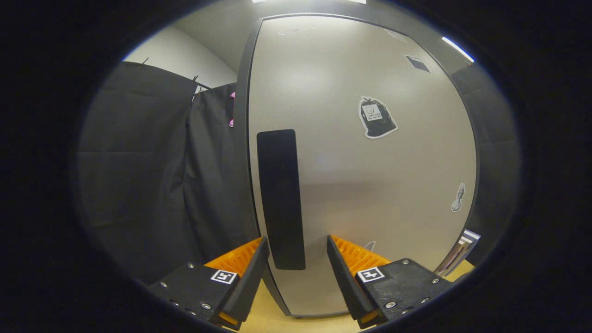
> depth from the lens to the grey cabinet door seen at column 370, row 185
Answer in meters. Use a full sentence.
The range from the camera to the grey cabinet door seen at column 370, row 185 is 0.141 m.
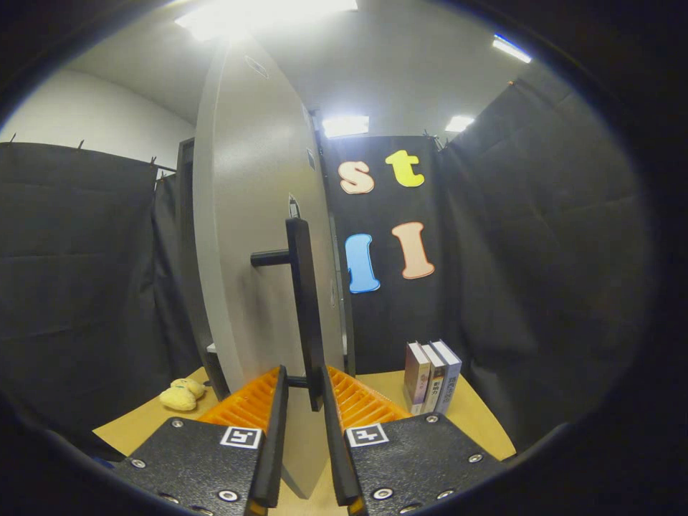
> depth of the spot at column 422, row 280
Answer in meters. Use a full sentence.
The range from the camera to the spot at column 422, row 280 is 1.071 m.
